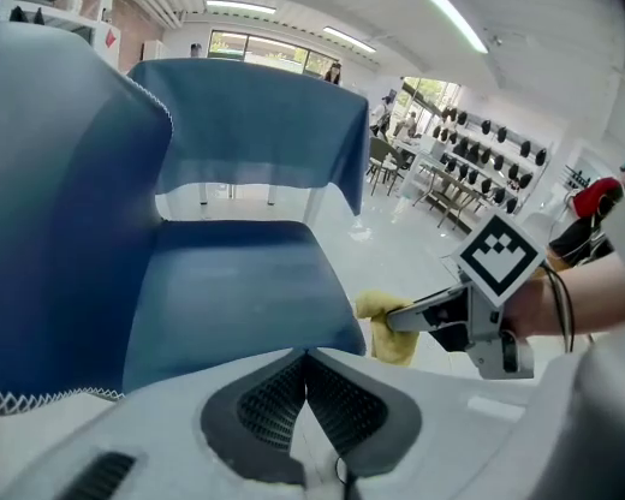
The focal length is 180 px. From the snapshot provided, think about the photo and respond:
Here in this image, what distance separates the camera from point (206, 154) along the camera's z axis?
40.3cm

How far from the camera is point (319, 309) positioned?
0.309 m

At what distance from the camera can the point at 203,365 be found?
18.5cm

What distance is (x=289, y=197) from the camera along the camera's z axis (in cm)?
154.7

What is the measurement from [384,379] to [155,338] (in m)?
0.282

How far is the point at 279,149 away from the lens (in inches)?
18.47

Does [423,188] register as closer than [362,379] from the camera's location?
No

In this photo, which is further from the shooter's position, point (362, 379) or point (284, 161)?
point (284, 161)

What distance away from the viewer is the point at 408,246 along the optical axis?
61.06 inches

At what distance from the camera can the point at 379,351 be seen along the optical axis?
0.221 m

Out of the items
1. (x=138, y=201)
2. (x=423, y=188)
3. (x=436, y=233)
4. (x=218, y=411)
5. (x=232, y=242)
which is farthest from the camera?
(x=423, y=188)

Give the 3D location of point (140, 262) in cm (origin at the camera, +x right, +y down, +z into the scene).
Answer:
(-29.0, 1.8, 23.1)

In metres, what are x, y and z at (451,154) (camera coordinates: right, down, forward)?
(2.467, -1.718, 2.593)

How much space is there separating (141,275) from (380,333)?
0.390 m

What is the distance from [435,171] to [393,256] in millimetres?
1847

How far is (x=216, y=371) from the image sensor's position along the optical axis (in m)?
0.068

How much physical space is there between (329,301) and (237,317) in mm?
168

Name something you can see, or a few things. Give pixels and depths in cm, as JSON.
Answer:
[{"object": "cloth", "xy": [384, 328], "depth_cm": 23.0}, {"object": "seat", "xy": [238, 293], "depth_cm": 28.2}]
